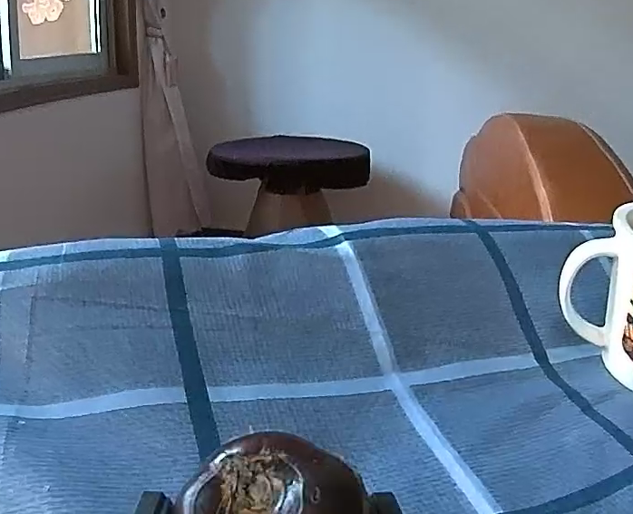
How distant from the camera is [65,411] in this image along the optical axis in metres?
0.236

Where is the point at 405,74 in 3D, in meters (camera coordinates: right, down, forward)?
(0.391, -0.797, 2.314)

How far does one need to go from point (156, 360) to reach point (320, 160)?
1752 mm

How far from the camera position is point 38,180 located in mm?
1644

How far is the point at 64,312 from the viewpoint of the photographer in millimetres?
274

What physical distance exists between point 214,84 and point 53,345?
240.1cm

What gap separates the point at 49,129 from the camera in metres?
1.678

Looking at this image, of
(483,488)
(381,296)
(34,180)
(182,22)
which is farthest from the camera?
(182,22)

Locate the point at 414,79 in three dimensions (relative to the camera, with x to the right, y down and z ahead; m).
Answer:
(0.429, -0.777, 2.310)

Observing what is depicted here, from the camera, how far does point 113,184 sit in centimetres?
210.0

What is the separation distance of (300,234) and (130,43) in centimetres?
210.8

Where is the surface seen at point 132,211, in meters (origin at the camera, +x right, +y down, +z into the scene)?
(-0.765, -0.208, 2.270)

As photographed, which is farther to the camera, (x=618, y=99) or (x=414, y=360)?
(x=618, y=99)

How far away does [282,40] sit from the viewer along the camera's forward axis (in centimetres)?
236.1

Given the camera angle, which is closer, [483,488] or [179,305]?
[483,488]

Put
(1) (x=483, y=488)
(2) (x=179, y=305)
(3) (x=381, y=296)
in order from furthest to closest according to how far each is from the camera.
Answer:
(3) (x=381, y=296)
(2) (x=179, y=305)
(1) (x=483, y=488)

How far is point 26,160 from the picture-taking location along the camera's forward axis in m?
1.579

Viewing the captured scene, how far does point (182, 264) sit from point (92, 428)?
0.368 ft

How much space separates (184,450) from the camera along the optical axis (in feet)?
0.743

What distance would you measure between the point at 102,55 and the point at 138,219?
0.733 meters

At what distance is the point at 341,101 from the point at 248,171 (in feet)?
2.240

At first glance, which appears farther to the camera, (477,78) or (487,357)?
(477,78)

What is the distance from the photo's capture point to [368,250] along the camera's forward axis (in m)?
0.338
